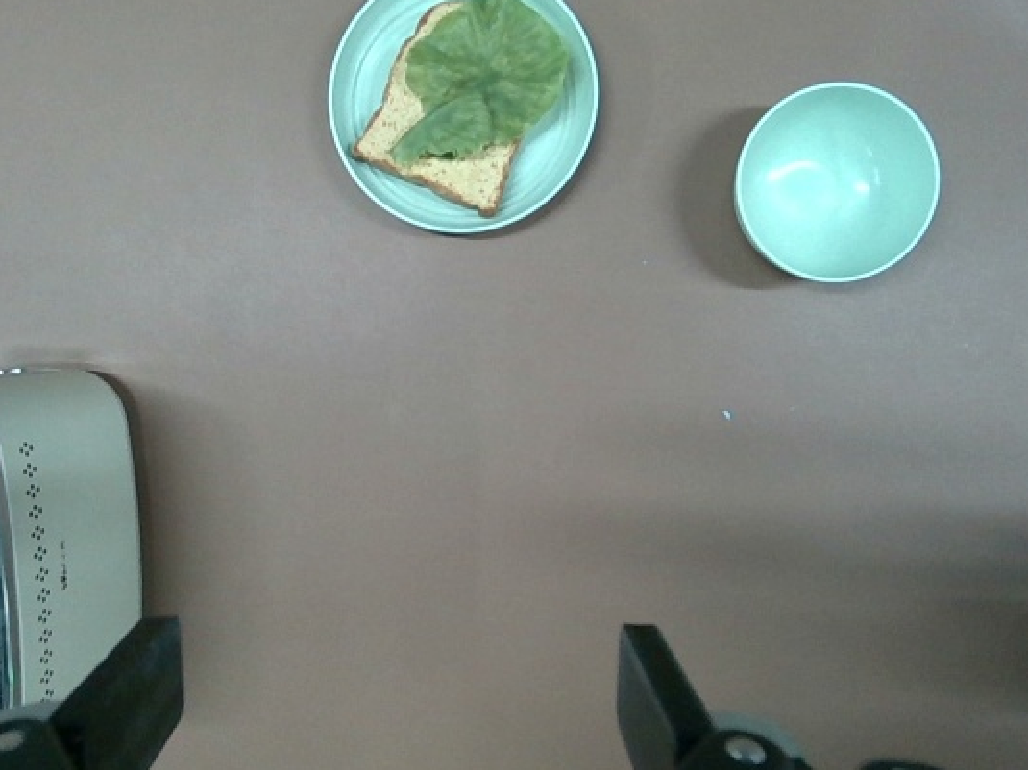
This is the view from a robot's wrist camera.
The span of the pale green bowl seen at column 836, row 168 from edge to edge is 134 millimetres.
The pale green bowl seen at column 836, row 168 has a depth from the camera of 541 millimetres.
